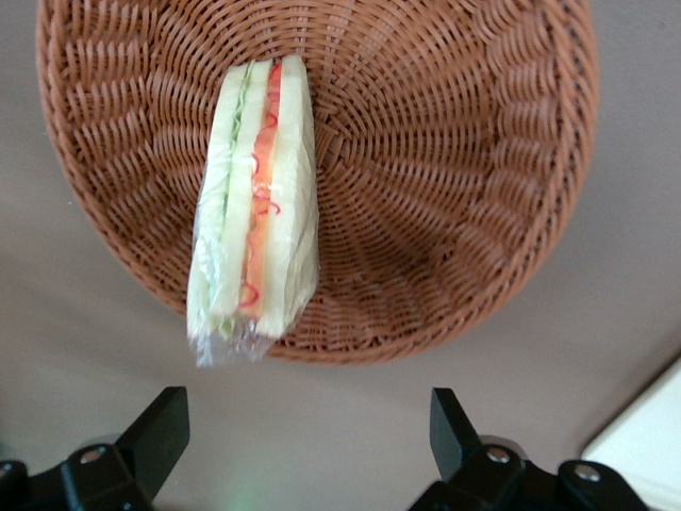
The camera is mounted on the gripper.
Of the surface at [559, 479] and the surface at [445, 226], which is a longer way from the camera?
A: the surface at [445, 226]
B: the surface at [559, 479]
Answer:
A
Between the surface at [123, 470] and the surface at [559, 479], what's the distance?
A: 0.203m
B: 0.105m
C: 0.394m
D: 0.054m
Answer:
B
In this picture, how far from the camera is the surface at [532, 132]?
A: 0.106m
B: 0.436m
C: 0.052m
D: 0.215m
Answer:
D
